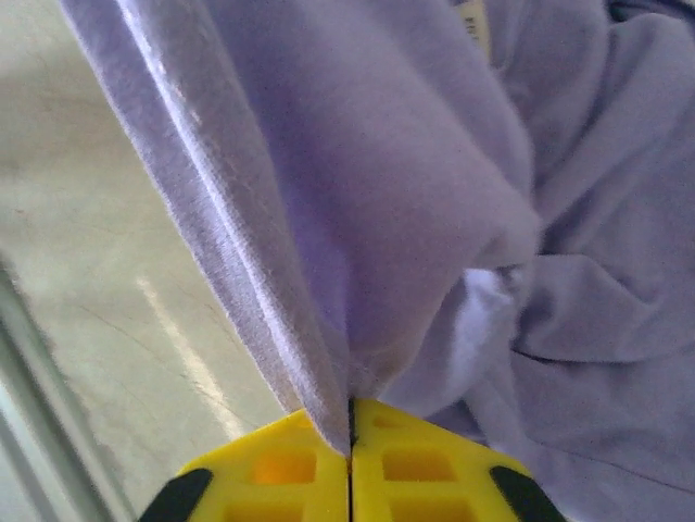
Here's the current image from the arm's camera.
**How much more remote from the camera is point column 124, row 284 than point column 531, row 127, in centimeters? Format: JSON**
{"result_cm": 5.6}

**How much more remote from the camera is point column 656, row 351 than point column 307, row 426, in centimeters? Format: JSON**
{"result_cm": 10.7}

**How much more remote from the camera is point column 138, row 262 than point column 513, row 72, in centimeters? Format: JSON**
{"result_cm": 4.7}

